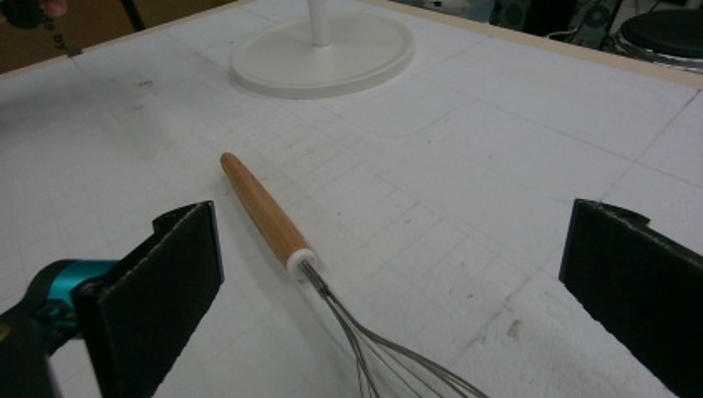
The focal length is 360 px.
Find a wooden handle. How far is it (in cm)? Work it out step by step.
Pixel: (284, 237)
Edges: (254, 221), (276, 204)
Span in pixels = sqrt((276 - 254)^2 + (221 - 204)^2) = 28 px
True span ≈ 1.6 cm
Distance from the camera = focal length * true span / span in pixels = 360 * 1.6 / 28 = 20.6 cm
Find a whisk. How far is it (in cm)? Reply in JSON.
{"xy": [397, 372], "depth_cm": 16.1}
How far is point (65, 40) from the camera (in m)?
1.598
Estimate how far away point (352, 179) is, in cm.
25.6
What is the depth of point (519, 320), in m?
0.173
